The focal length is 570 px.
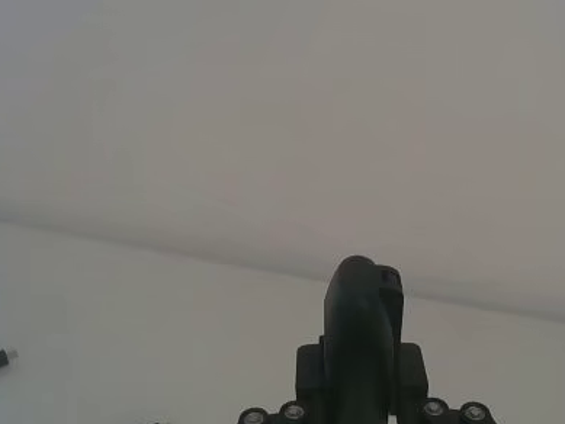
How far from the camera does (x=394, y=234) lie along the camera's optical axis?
0.50 meters

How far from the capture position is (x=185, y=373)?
37.7 centimetres

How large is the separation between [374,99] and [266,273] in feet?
0.55

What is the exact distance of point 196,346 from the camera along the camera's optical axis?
402 millimetres

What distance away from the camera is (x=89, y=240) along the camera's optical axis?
614 millimetres

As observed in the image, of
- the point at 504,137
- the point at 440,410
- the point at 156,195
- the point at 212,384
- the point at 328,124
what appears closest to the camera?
the point at 440,410

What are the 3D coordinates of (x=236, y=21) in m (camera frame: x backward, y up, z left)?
(-0.496, 0.161, 0.038)

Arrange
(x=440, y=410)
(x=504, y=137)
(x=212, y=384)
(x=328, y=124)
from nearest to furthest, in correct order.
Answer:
(x=440, y=410), (x=212, y=384), (x=504, y=137), (x=328, y=124)

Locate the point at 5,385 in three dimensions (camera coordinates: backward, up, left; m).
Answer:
(-0.391, -0.116, 0.185)

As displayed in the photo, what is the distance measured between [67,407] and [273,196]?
257mm

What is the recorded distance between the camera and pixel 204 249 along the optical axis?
1.984ft

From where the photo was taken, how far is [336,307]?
150 millimetres

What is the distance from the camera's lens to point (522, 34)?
0.40 metres

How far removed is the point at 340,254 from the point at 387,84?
0.16 m

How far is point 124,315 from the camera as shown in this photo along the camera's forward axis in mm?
451

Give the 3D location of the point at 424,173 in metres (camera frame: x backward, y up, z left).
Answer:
(-0.465, 0.032, -0.117)

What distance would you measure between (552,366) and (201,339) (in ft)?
0.78

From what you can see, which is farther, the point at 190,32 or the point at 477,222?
the point at 190,32

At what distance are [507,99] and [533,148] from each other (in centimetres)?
4.2

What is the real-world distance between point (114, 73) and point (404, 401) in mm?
506

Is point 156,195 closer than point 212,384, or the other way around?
point 212,384

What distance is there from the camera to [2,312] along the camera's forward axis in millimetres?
481

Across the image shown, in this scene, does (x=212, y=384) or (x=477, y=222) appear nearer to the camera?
(x=212, y=384)
